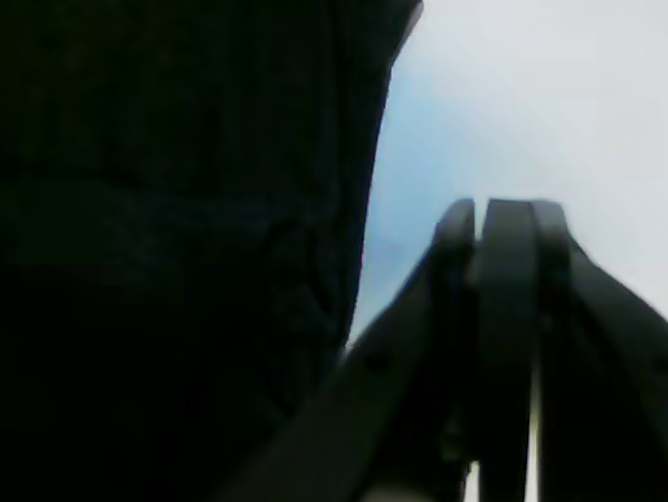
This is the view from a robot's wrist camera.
Camera distance of the t-shirt at [12, 240]?
A. 10.7 centimetres
B. 19.9 centimetres
B.

The spot at [662, 205] is how far from the camera?
A. 17.8 centimetres
B. 8.6 centimetres
A.

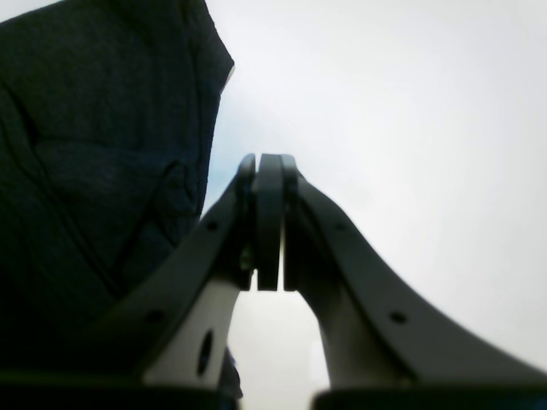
Camera distance of the shirt at [51, 171]?
A. 17.5 centimetres
B. 11.2 centimetres
A.

The spot at [107, 114] is how far from the camera?
A. 8.9 centimetres
B. 33.6 centimetres
C. 4.6 centimetres
D. 17.3 centimetres
D.

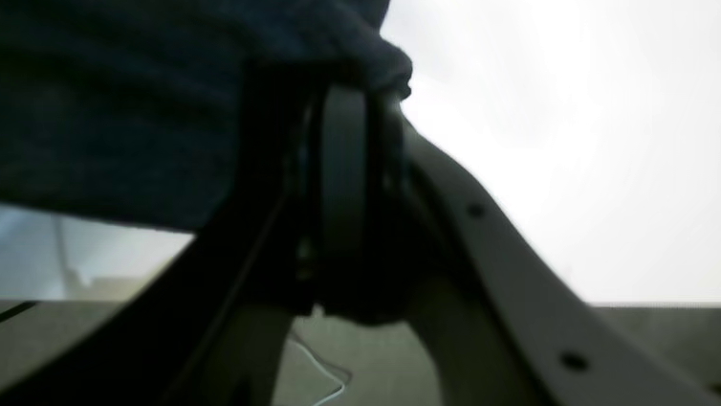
Camera distance of the t-shirt at [79, 2]?
A. 25.3 centimetres
B. 13.2 centimetres
C. 48.2 centimetres
D. 6.9 centimetres
B.

The spot at [167, 162] is how far from the camera?
A. 15.0 centimetres
B. 30.1 centimetres
C. 7.4 centimetres
D. 60.7 centimetres
A.

